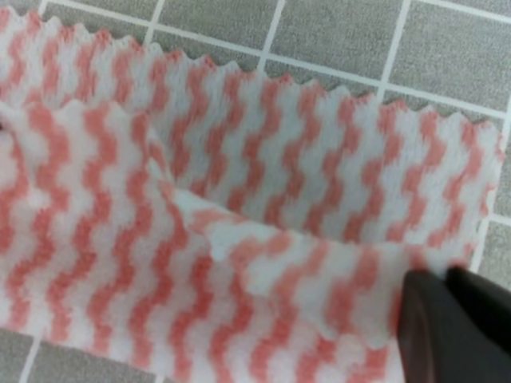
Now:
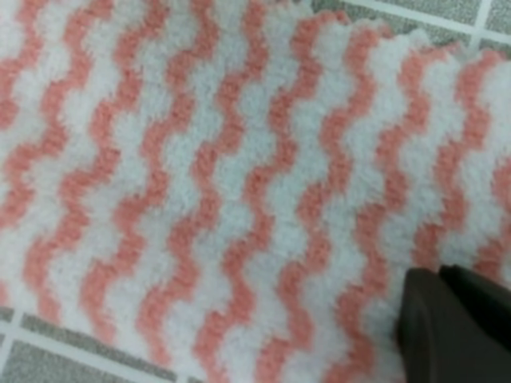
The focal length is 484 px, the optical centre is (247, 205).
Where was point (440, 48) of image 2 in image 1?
[354, 98]
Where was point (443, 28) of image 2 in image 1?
[358, 82]
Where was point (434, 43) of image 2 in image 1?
[352, 93]
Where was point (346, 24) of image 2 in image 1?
[287, 82]
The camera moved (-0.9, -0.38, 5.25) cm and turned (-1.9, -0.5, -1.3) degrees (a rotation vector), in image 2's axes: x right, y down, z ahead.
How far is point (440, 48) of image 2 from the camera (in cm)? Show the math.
In image 1: (354, 98)
Lens distortion: small
With the camera's turn undone = (354, 98) rotated by (1.9, 0.5, 1.3) degrees = (362, 83)
Shift in x = 362 − 440 = -78 px
Pixels from centre = 362 − 247 = 115 px
Depth = (focal length × move right − pixels from centre × move ahead) / shift = (484 × (-0.9) − 115 × 5.25) / (-78) = (-435.6 − 603.75) / (-78) = -1039.35 / (-78) = 13.3 cm
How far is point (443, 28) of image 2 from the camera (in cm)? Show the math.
In image 1: (358, 82)
Lens distortion: small
With the camera's turn undone = (358, 82) rotated by (1.9, 0.5, 1.3) degrees = (366, 67)
Shift in x = 366 − 443 = -77 px
Pixels from centre = 366 − 247 = 119 px
Depth = (focal length × move right − pixels from centre × move ahead) / shift = (484 × (-0.9) − 119 × 5.25) / (-77) = (-435.6 − 624.75) / (-77) = -1060.35 / (-77) = 13.8 cm
